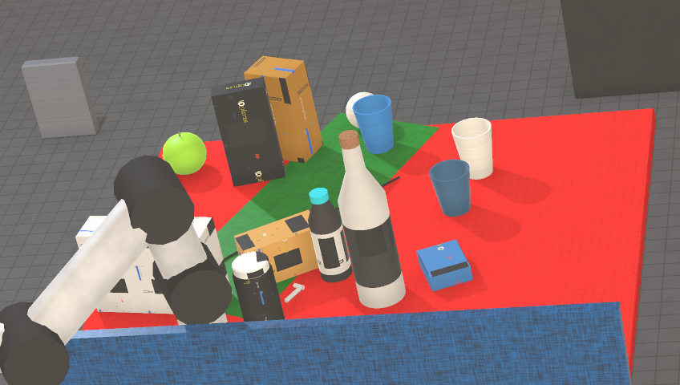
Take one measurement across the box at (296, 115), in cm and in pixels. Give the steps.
Actual size ≈ 19.3 cm
Endpoints: (268, 56), (314, 153)
Size in pixels = sqrt((314 - 268)^2 + (153 - 56)^2) = 107 px
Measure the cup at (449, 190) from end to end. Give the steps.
Actual size ≈ 9.5 cm
Endpoints: (449, 159), (450, 216)
Size in pixels = sqrt((450 - 449)^2 + (216 - 159)^2) = 57 px
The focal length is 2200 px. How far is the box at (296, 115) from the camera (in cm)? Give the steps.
Distance from the camera = focal length * actual size / size in pixels = 2200 * 19.3 / 107 = 396.8 cm
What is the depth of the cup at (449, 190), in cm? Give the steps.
Distance from the camera = focal length * actual size / size in pixels = 2200 * 9.5 / 57 = 366.7 cm
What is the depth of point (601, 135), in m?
3.81
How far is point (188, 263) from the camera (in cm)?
331.4
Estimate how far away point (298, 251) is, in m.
3.60
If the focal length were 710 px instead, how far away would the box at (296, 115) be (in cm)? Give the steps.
Distance from the camera = focal length * actual size / size in pixels = 710 * 19.3 / 107 = 128.1 cm
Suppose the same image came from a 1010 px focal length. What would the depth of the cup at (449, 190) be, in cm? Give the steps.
Distance from the camera = focal length * actual size / size in pixels = 1010 * 9.5 / 57 = 168.3 cm
